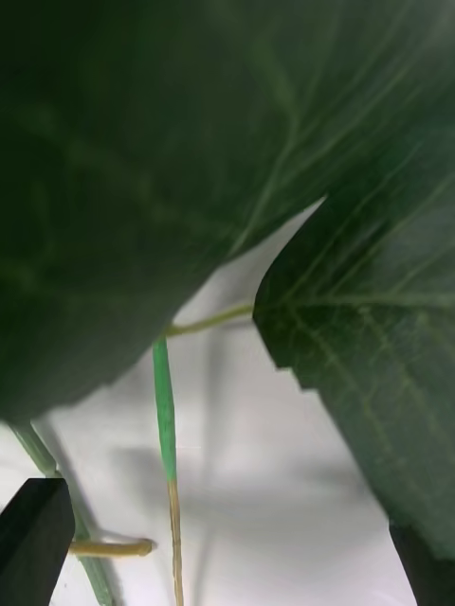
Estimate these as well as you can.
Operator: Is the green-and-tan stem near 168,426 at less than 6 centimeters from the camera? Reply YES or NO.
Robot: NO.
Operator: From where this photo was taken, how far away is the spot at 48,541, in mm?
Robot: I'd estimate 90 millimeters.
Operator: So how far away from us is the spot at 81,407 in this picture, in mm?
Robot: About 118 millimeters from the camera.
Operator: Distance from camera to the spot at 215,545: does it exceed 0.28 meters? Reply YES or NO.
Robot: NO.
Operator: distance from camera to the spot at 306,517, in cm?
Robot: 11.6 centimeters or so.
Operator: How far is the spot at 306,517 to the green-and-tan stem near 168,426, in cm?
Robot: It's about 5.2 centimeters.
